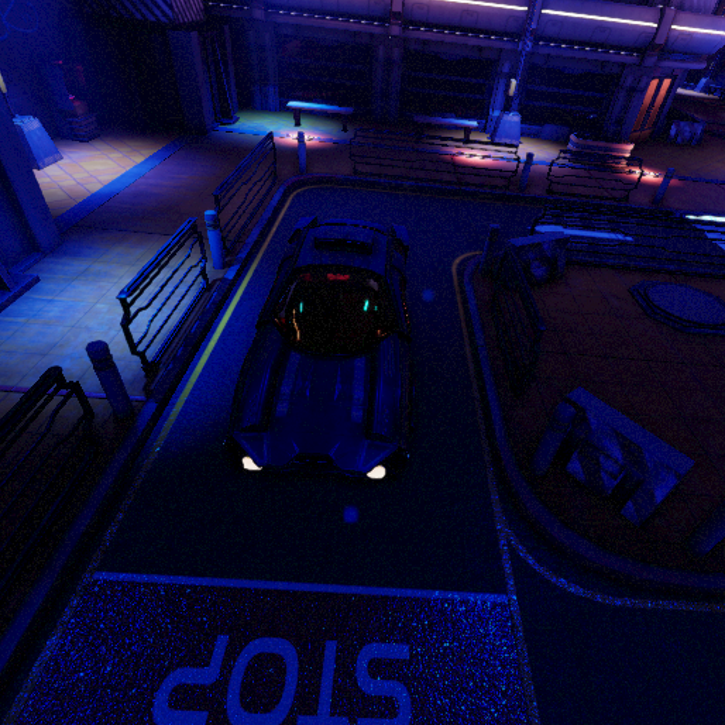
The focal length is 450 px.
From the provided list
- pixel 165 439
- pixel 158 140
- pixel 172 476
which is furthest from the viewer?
pixel 158 140

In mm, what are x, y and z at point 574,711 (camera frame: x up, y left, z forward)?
(-3062, -1862, 3645)

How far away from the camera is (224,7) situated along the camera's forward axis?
1784cm

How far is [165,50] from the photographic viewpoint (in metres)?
15.2

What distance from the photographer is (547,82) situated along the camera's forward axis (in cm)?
1896

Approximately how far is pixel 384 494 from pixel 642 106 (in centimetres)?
2247

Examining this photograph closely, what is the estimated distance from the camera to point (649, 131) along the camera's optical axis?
21.2 m

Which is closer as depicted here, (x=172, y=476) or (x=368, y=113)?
(x=172, y=476)

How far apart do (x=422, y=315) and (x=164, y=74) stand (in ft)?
43.4

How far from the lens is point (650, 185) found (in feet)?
51.3

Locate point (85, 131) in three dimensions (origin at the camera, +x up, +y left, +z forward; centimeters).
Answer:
(687, 826, 1471)

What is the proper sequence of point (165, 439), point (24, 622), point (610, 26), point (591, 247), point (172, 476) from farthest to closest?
1. point (610, 26)
2. point (591, 247)
3. point (165, 439)
4. point (172, 476)
5. point (24, 622)

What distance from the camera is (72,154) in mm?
13843

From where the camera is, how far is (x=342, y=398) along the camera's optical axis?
16.5 feet

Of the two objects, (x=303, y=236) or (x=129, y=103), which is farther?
(x=129, y=103)

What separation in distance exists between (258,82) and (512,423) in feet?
63.3

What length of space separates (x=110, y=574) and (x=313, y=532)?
1999mm

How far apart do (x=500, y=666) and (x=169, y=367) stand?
562 cm

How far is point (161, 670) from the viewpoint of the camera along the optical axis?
3880mm

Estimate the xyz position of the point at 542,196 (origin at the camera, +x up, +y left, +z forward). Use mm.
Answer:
(5062, -5579, 13852)

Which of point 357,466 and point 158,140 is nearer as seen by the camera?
point 357,466

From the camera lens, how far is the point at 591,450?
5177 mm

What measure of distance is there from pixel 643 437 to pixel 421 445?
2.66 m
